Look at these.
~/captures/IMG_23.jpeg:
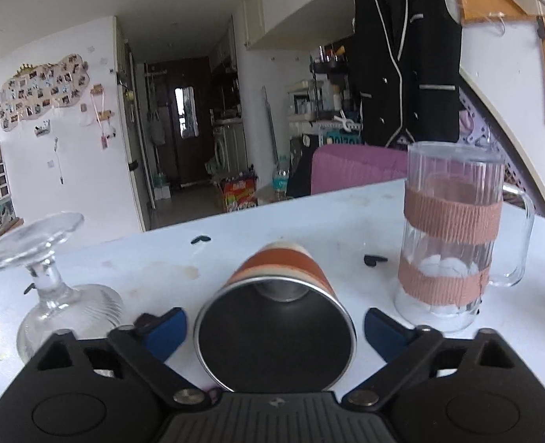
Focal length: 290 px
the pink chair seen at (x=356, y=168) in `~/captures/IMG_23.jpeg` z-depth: 88.1cm
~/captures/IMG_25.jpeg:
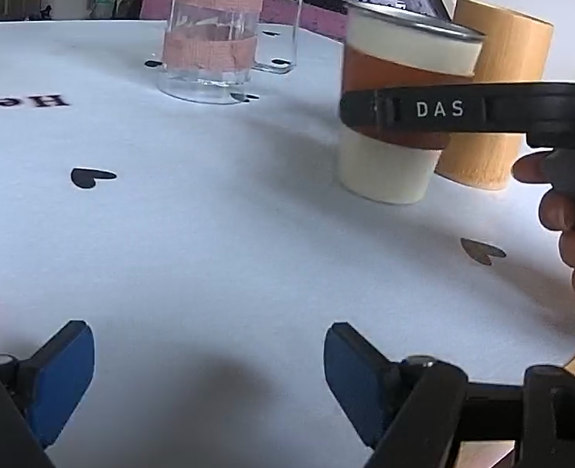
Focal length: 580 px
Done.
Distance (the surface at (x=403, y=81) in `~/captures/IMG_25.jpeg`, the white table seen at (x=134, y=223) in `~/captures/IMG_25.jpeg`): 16.3cm
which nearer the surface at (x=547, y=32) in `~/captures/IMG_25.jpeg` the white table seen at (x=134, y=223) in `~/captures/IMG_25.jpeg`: the white table seen at (x=134, y=223) in `~/captures/IMG_25.jpeg`
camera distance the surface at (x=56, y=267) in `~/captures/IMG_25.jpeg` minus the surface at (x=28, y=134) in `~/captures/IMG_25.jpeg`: -11.0cm
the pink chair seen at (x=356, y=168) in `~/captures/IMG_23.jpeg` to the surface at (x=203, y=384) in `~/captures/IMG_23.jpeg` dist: 82.6cm
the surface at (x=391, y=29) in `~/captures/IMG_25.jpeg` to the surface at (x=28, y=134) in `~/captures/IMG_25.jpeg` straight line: 21.9cm
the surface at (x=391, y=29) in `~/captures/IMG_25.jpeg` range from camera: 29.6cm
